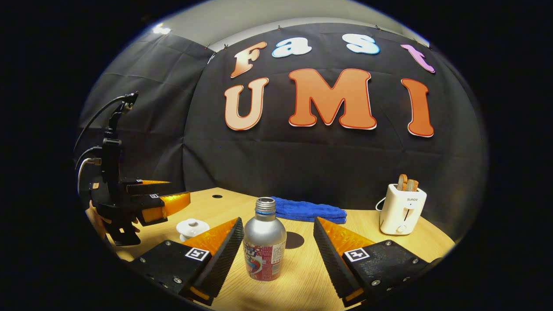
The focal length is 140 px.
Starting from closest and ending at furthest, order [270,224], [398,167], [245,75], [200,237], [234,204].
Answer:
[200,237] → [270,224] → [398,167] → [234,204] → [245,75]

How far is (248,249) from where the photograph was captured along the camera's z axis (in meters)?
0.15

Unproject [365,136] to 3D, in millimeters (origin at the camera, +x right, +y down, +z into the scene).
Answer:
(306, -78, 411)

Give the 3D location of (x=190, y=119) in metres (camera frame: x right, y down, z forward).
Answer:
(-0.568, -0.274, 0.775)

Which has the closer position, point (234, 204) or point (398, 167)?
point (398, 167)

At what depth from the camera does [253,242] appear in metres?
0.14

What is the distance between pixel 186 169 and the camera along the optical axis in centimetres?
72.0

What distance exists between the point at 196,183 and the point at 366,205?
2.882ft

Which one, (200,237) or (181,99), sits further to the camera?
(181,99)

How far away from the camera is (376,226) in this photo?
0.990 feet

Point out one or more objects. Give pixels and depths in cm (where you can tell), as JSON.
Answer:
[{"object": "water bottle", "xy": [264, 241]}, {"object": "blue towel", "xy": [310, 209], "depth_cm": 44.0}, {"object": "dark coaster", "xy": [295, 240], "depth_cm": 28.9}, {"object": "white toaster", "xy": [402, 209]}]

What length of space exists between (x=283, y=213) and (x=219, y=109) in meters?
0.68

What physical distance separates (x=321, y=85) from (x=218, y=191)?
0.74 metres

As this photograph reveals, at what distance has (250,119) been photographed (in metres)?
0.61

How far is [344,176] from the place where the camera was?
1.511 ft

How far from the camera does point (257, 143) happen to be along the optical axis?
1.973ft

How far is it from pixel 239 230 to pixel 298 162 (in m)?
0.43

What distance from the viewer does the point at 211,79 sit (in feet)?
2.58
